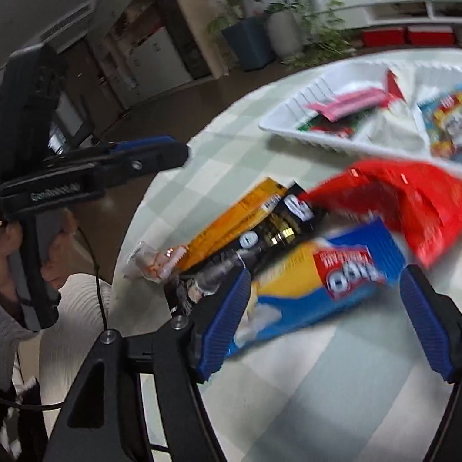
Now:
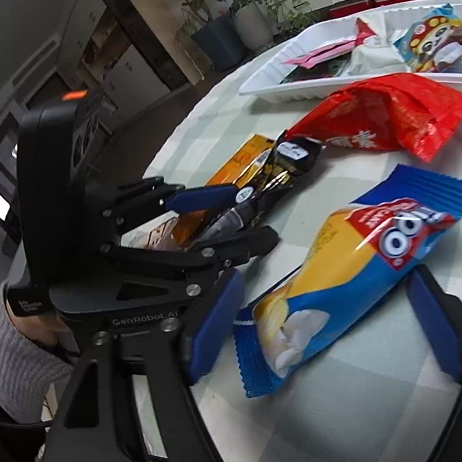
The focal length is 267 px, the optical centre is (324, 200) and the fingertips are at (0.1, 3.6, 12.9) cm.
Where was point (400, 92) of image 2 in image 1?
[415, 189]
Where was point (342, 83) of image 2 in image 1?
[360, 149]
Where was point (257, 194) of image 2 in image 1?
[262, 246]
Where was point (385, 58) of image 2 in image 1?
[407, 131]
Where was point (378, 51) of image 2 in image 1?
[402, 122]
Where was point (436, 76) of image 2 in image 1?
[452, 169]
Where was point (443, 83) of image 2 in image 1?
[457, 178]
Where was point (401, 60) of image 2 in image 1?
[422, 134]
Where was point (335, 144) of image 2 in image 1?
[343, 215]
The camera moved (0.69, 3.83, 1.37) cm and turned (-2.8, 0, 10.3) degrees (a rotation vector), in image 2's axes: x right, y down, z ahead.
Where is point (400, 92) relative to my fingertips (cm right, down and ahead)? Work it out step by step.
Match in image 1: (415, 189)
Lens distortion: too large to triangulate
Estimated depth ≈ 13.8 cm
Right of the camera ≈ 4.3 cm
Down from the camera ≈ -6.2 cm
Offset = (right, down, depth) − fingertips = (4.3, -6.2, 13.8) − (0.1, 3.6, 12.9) = (4.2, -9.8, 0.9) cm
Between the fingers? no
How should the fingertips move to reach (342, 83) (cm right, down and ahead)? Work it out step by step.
Match in image 1: (360, 149)
Lens distortion: too large to triangulate
Estimated depth ≈ 20.3 cm
Right of the camera ≈ 1.5 cm
Down from the camera ≈ -9.6 cm
Offset = (right, down, depth) − fingertips = (1.5, -9.6, 20.3) − (0.1, 3.6, 12.9) = (1.4, -13.2, 7.4) cm
Between the fingers? no
